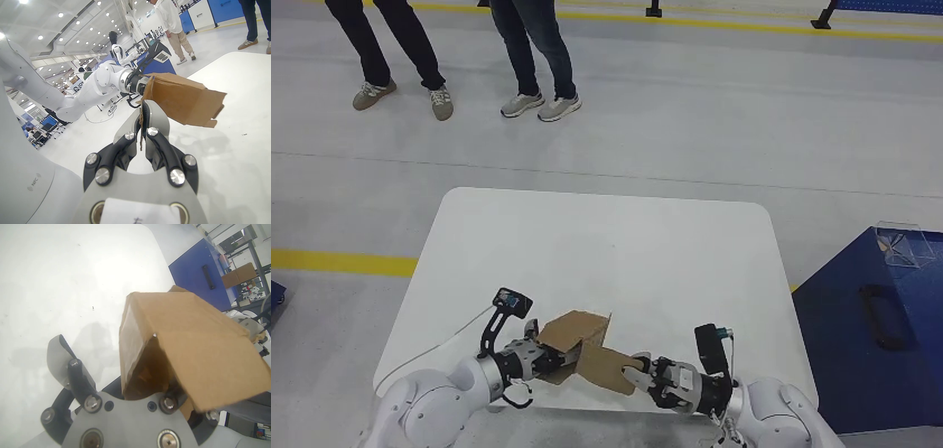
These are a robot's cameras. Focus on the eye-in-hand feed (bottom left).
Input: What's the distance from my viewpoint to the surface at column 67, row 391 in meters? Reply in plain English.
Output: The camera is 0.08 m from the surface at column 67, row 391.
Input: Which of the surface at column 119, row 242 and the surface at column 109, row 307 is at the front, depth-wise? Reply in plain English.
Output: The surface at column 109, row 307 is closer.
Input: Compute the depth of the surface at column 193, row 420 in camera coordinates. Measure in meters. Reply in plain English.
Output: 0.07 m, roughly.
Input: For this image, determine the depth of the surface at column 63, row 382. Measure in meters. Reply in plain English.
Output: Estimated at 0.08 m.
